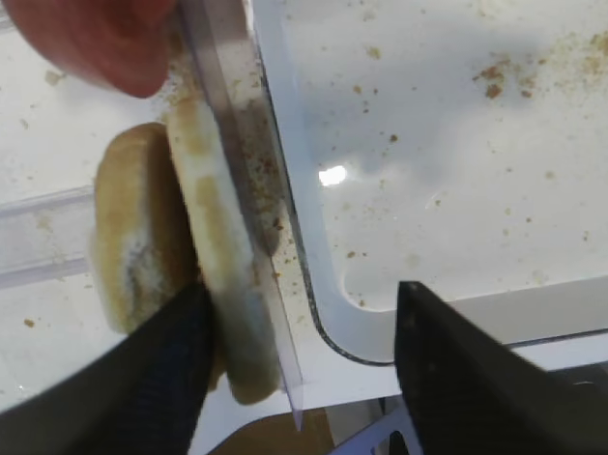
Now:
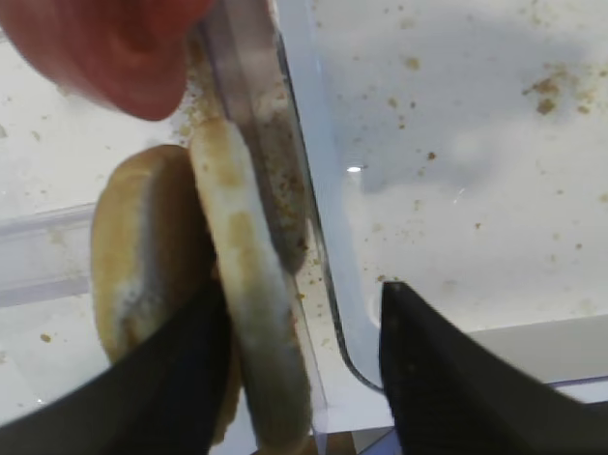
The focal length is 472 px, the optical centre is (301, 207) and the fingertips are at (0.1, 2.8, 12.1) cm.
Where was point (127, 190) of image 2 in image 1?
[125, 158]
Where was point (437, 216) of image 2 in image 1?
[400, 195]
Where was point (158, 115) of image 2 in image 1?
[143, 93]
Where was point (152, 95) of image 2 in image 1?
[137, 74]
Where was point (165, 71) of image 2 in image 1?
[149, 56]
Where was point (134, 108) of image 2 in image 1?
[122, 84]
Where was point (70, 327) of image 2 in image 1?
[53, 311]
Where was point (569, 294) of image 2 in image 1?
[522, 265]
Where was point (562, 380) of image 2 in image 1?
[518, 341]
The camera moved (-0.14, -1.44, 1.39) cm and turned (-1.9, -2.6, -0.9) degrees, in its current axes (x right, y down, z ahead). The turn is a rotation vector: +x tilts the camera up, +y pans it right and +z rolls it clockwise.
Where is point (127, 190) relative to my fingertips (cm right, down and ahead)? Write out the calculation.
In image 1: (125, 158)
Lens distortion: small
With the camera's turn undone = (125, 158) rotated by (1.9, 2.6, 0.9) degrees = (149, 140)
Parallax in y = 140 - 190 = -50 px
Pixels from centre = 140 - 207 = -67 px
Depth = (focal length * move down - pixels from centre * move ahead) / parallax = (472 * (-1.44) - (-67) * 1.39) / (-50) = (-679.68 - (-93.13)) / (-50) = -586.55 / (-50) = 11.7 cm
Right of the camera = (x - centre x) * depth / focal length = (127 - 301) * 11.7 / 472 = -4.3 cm
Down from the camera = (y - centre y) * depth / focal length = (190 - 207) * 11.7 / 472 = -0.4 cm
Offset = (right, down, depth) - fingertips = (-4.3, -0.4, 11.7) - (0.1, 2.8, 12.1) = (-4.4, -3.2, -0.4) cm
Would the fingertips close on that exact spot? no
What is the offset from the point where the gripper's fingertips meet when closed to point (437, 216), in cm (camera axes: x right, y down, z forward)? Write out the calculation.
In image 1: (400, 195)
Lens distortion: small
With the camera's turn undone = (400, 195) rotated by (1.9, 2.6, 0.9) degrees = (423, 181)
Parallax in y = 181 - 216 = -35 px
Pixels from centre = 181 - 207 = -26 px
Depth = (focal length * move down - pixels from centre * move ahead) / parallax = (472 * (-1.44) - (-26) * 1.39) / (-35) = (-679.68 - (-36.14)) / (-35) = -643.54 / (-35) = 18.4 cm
Right of the camera = (x - centre x) * depth / focal length = (437 - 301) * 18.4 / 472 = 5.3 cm
Down from the camera = (y - centre y) * depth / focal length = (216 - 207) * 18.4 / 472 = 0.4 cm
Offset = (right, down, depth) - fingertips = (5.3, 0.4, 18.4) - (0.1, 2.8, 12.1) = (5.2, -2.4, 6.3) cm
Would the fingertips close on that exact spot? no
